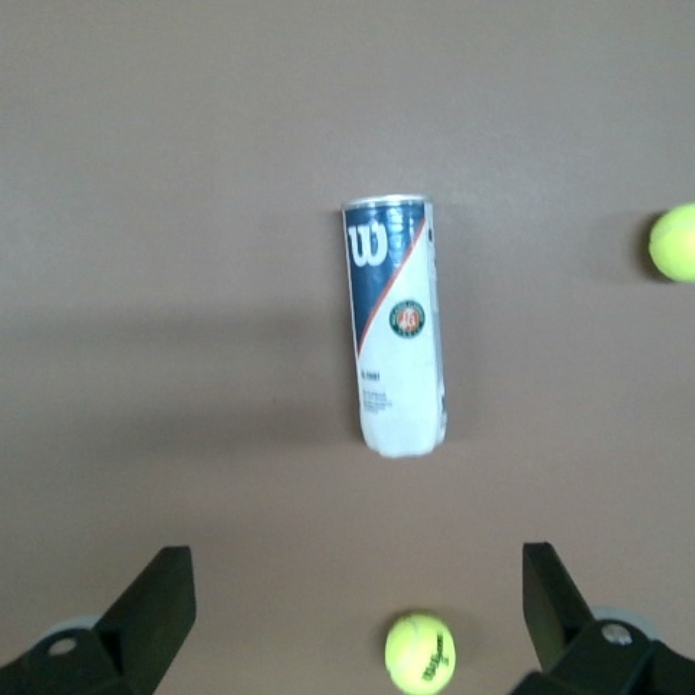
[INFO] the can measured width: 7.0 cm
[INFO] the can span: 20.9 cm
[INFO] the can z-depth: 42.9 cm
[INFO] spatial distance the can at pixel <387, 228> to the tennis ball at pixel <692, 239>: 25.3 cm
